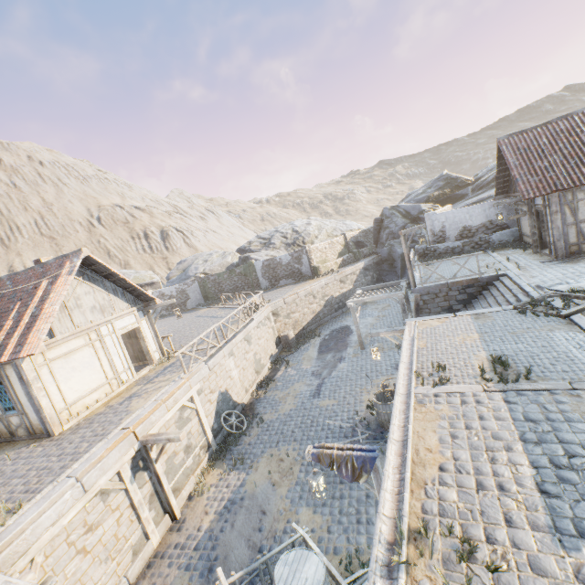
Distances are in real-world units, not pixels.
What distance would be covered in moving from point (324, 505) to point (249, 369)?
29.1ft

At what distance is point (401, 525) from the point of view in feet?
12.5

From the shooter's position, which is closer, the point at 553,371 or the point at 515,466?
the point at 515,466

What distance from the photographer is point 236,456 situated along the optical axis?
11414mm

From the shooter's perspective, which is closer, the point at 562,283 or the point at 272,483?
the point at 272,483

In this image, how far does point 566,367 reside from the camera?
6133 mm

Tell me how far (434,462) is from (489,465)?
0.77m

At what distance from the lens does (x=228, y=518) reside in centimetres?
878

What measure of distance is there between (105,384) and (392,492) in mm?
11984

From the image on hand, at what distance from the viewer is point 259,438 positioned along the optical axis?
12117 millimetres

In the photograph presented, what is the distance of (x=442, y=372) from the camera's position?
7230 millimetres

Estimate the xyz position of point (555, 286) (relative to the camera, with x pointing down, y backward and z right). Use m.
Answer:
(-0.21, -10.24, 9.20)

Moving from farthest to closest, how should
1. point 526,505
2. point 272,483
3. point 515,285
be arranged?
point 515,285 > point 272,483 > point 526,505

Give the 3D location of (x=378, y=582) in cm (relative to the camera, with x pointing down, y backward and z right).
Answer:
(339, -342, 101)

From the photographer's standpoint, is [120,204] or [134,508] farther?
[120,204]

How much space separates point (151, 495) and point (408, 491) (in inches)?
323

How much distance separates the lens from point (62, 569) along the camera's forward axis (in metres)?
6.45

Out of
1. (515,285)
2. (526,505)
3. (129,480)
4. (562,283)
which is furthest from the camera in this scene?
(515,285)

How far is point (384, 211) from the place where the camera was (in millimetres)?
32250

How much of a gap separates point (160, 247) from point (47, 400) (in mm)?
52012

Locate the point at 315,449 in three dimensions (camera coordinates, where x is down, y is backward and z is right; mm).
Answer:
(3375, -6297, 502)

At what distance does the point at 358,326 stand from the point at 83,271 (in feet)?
45.5

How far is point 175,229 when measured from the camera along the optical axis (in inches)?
2421
